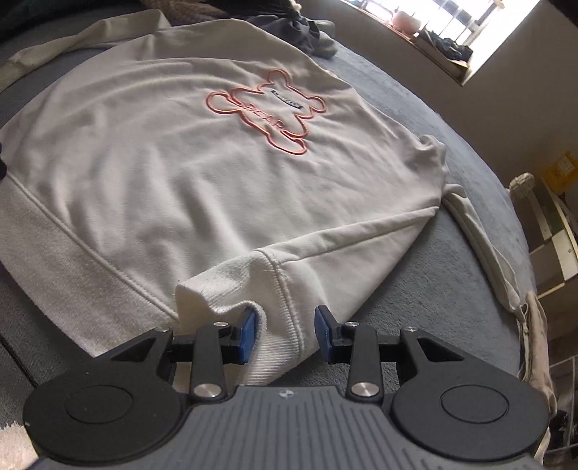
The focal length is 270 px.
depth margin the surface at (382, 114) over the surface at (341, 260) (inches): 7.6
depth margin the surface at (306, 69) over the surface at (124, 58) (inches): 5.2
depth margin the surface at (211, 62) over the surface at (94, 214) (inches): 5.5
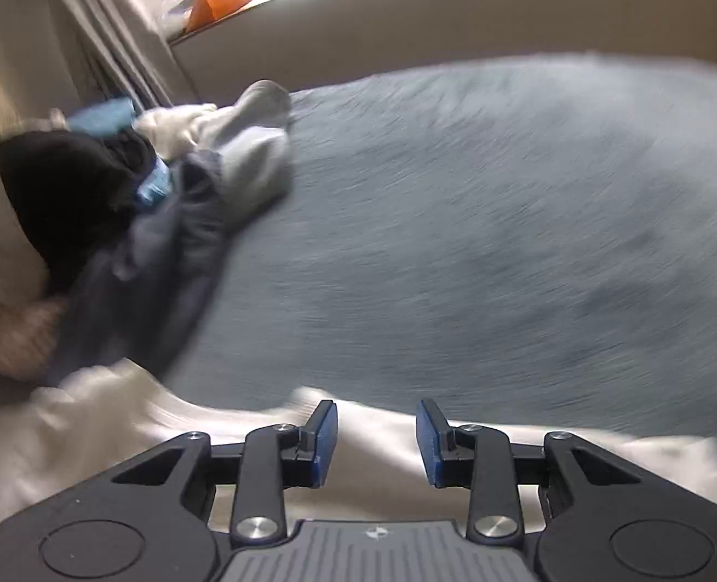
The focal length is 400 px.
depth margin the surface at (377, 41) over the surface at (491, 457) (inches): 39.2
depth margin the surface at (340, 219) over the surface at (390, 389) (inches): 4.5
